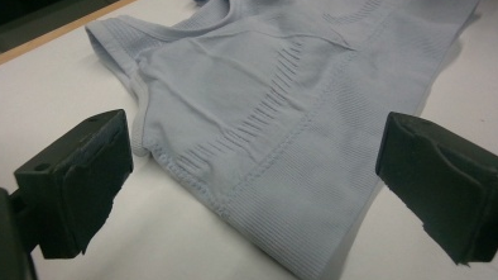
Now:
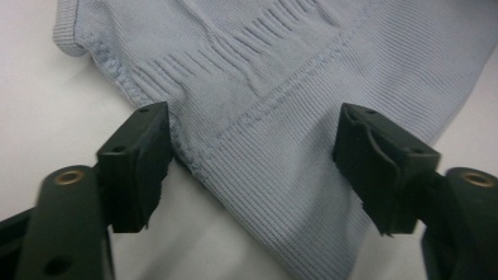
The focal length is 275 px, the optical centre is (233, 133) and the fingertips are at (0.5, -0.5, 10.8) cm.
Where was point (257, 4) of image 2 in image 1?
[249, 107]
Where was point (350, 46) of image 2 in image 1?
[314, 120]
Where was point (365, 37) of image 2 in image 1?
[325, 113]
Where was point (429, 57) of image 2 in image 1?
[369, 118]
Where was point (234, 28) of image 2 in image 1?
[237, 123]
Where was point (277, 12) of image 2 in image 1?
[262, 109]
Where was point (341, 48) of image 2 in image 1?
[308, 123]
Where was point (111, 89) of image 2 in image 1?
[164, 173]
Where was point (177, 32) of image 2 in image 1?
[202, 131]
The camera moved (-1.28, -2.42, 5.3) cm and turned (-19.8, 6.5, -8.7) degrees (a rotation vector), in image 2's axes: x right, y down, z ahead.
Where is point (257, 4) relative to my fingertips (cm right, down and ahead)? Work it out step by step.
In image 1: (249, 107)
Lens distortion: small
With the camera's turn undone = (249, 107) rotated by (19.8, -6.5, 8.7) degrees = (229, 5)
Shift in x = 229 - 257 = -28 px
Pixels from centre = 229 - 233 = -4 px
Depth = (focal length × move right - pixels from centre × move ahead) / shift = (275 × (-1.28) - (-4) × 5.3) / (-28) = (-352 - (-21.2)) / (-28) = -330.8 / (-28) = 11.8 cm
Right of the camera = (x - centre x) × depth / focal length = (257 - 233) × 11.8 / 275 = 1.0 cm
Down from the camera = (y - centre y) × depth / focal length = (4 - 133) × 11.8 / 275 = -5.5 cm
Offset = (right, down, depth) - fingertips = (1.0, -5.5, 11.8) - (0.5, -0.5, 10.8) = (0.5, -5.0, 1.0) cm
Between the fingers? no
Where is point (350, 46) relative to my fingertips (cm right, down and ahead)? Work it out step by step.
In image 1: (314, 120)
Lens distortion: small
With the camera's turn undone = (314, 120) rotated by (19.8, -6.5, 8.7) degrees = (294, 32)
Shift in x = 294 - 350 = -56 px
Pixels from centre = 294 - 233 = 61 px
Depth = (focal length × move right - pixels from centre × move ahead) / shift = (275 × (-1.28) - 61 × 5.3) / (-56) = (-352 - 323.3) / (-56) = -675.3 / (-56) = 12.1 cm
Right of the camera = (x - centre x) × depth / focal length = (350 - 233) × 12.1 / 275 = 5.1 cm
Down from the camera = (y - centre y) × depth / focal length = (46 - 133) × 12.1 / 275 = -3.8 cm
Offset = (right, down, depth) - fingertips = (5.1, -3.8, 12.1) - (0.5, -0.5, 10.8) = (4.6, -3.3, 1.3) cm
Between the fingers? no
